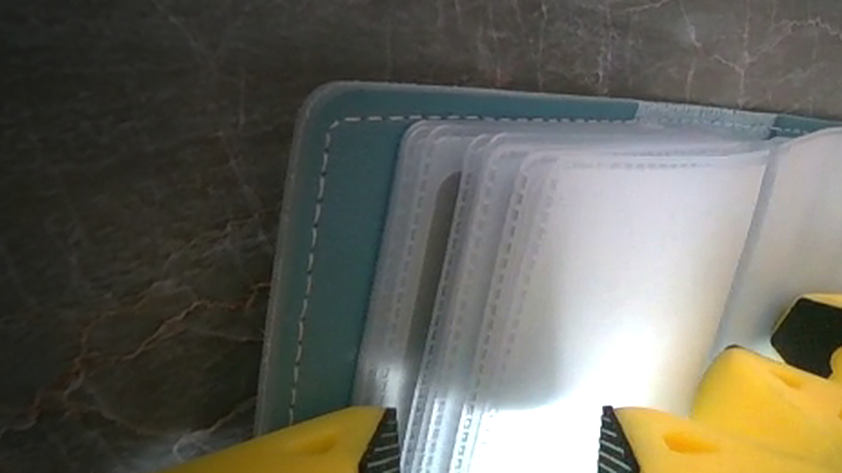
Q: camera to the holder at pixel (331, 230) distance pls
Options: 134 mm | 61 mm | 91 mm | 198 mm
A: 91 mm
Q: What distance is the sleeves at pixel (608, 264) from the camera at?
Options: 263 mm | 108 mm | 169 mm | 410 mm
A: 108 mm
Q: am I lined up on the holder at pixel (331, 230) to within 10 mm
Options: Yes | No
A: No
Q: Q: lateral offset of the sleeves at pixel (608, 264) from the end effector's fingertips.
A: 16 mm right
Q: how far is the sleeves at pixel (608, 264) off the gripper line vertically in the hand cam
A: 13 mm up
